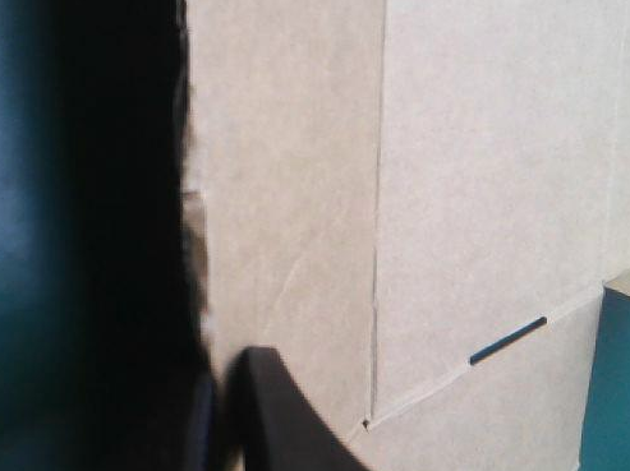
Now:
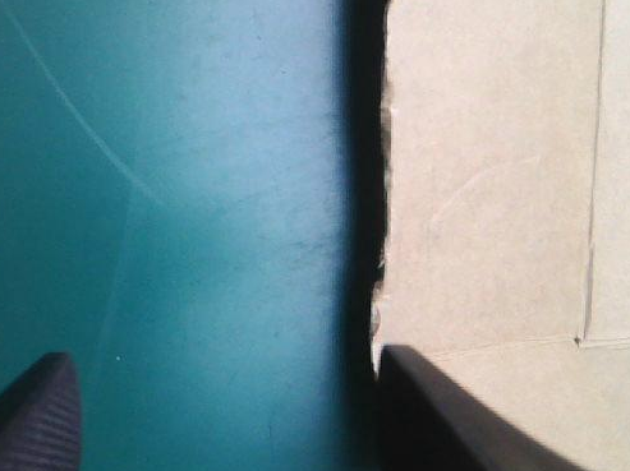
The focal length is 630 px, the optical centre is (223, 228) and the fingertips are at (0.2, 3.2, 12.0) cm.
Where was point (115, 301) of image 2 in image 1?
out of view
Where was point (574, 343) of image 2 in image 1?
[363, 428]
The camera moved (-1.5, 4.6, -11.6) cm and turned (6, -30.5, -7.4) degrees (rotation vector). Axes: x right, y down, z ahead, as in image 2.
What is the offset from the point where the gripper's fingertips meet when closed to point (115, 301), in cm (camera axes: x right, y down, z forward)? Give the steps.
In image 1: out of view, so can't triangulate
Depth by eye ~ 23.5 cm
Right of the camera = (x - centre x) * depth / focal length = (115 - 223) * 23.5 / 630 = -4.0 cm
Down from the camera = (y - centre y) * depth / focal length = (301 - 228) * 23.5 / 630 = 2.7 cm
From the fingertips = (right, down, depth) - fingertips = (-4.0, 2.7, 23.5) - (0.2, 3.2, 12.0) = (-4.2, -0.5, 11.5) cm
Between the fingers? no
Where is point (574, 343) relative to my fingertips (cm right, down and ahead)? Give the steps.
In image 1: (363, 428)
Lens distortion: small
Without the rotation = (363, 428) rotated by (-6, 30.5, 7.4) degrees = (782, 636)
Shift in y = 636 - 343 = 293 px
Pixels from centre = 636 - 228 = 408 px
Depth = (focal length * move down - pixels from centre * move ahead) / shift = (630 * 4.6 - 408 * (-11.6)) / 293 = (2898 - (-4732.8)) / 293 = 7630.8 / 293 = 26.0 cm
Right of the camera ~ 14.3 cm
Down from the camera ~ 4.7 cm
From the fingertips = (right, down, depth) - fingertips = (14.3, 4.7, 26.0) - (0.2, 3.2, 12.0) = (14.1, 1.5, 14.0) cm
Between the fingers? no
